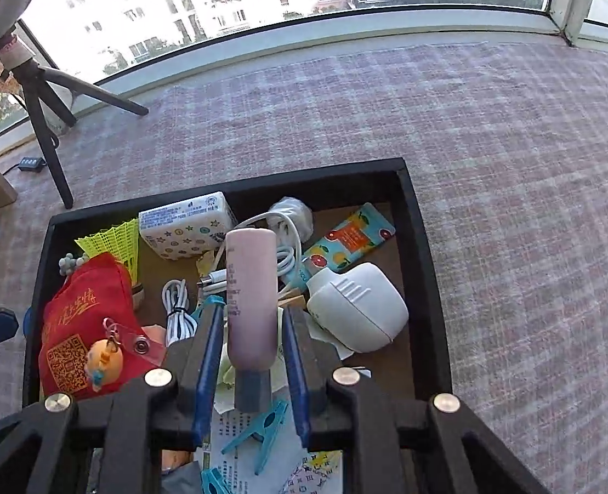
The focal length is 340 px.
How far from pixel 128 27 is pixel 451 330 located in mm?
512

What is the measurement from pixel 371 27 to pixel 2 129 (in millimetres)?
652

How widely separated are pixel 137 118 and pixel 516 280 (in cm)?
47.1

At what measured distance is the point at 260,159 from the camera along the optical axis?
1.086 ft

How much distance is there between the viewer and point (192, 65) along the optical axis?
0.393 metres

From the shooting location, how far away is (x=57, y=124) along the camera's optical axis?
1.275 ft

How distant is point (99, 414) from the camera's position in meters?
0.062

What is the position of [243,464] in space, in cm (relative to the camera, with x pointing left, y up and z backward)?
(3.4, -14.5, -18.8)

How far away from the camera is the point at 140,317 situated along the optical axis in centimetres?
26.7

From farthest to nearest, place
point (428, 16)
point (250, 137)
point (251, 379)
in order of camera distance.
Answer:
point (428, 16)
point (250, 137)
point (251, 379)

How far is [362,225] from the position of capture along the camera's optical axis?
0.928ft

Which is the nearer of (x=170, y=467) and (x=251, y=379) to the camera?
(x=251, y=379)

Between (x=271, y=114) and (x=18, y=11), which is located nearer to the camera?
(x=18, y=11)

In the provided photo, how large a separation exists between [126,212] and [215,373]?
234 millimetres

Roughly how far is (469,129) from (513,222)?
11.3cm

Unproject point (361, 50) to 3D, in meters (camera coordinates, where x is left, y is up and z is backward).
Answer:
(-0.084, 0.254, -0.386)

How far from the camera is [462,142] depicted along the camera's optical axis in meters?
0.314

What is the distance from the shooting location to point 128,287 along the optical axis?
213 mm

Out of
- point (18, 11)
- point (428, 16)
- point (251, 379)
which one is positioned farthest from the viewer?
point (428, 16)

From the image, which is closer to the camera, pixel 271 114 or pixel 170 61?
pixel 271 114

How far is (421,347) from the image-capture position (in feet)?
0.730

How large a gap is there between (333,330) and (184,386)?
0.151 m

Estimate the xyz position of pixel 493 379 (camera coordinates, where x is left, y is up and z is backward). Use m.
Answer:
(-0.155, -0.106, -0.226)
